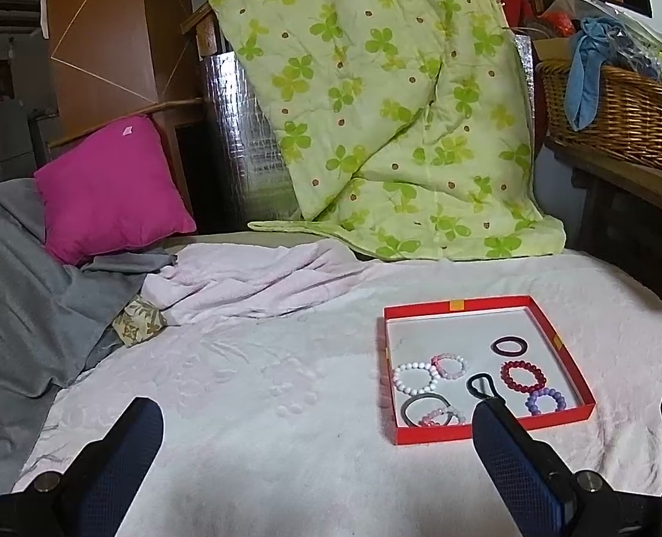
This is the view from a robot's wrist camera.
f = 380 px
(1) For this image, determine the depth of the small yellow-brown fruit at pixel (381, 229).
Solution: I can't answer that: there isn't a small yellow-brown fruit in the photo.
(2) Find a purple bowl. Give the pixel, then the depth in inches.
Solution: I don't see any purple bowl in this image.
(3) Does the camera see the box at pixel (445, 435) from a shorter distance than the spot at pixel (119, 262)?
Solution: yes
